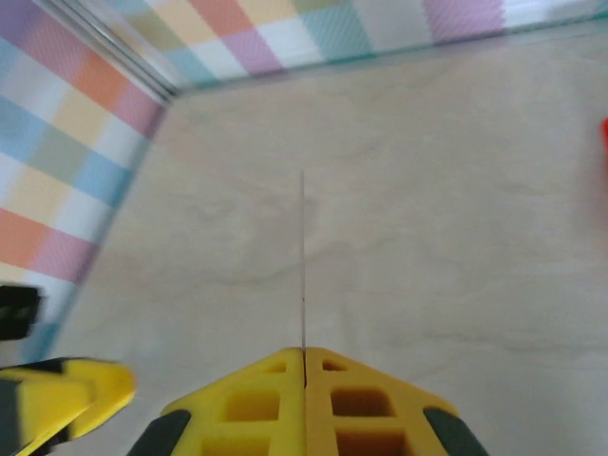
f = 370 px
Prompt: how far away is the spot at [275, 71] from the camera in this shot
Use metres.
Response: 0.668 m

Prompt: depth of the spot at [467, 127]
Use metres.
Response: 0.419 m

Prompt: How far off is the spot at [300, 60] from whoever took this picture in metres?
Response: 0.621 m

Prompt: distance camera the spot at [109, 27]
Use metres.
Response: 0.721 m

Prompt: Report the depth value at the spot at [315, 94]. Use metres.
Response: 0.578 m

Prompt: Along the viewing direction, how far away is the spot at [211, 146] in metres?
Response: 0.665 m

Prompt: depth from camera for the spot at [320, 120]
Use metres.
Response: 0.549 m

